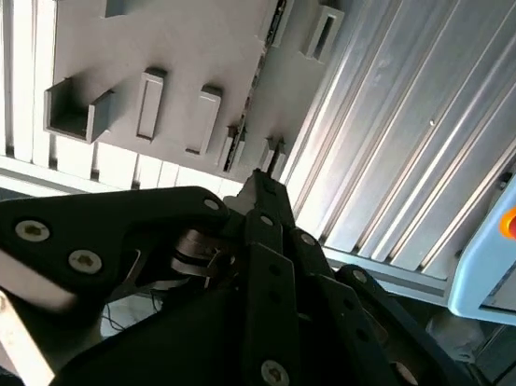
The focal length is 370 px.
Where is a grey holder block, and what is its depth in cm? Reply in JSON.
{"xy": [69, 118], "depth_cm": 30.5}
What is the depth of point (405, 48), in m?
0.287
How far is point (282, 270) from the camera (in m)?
0.098
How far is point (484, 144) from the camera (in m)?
0.328
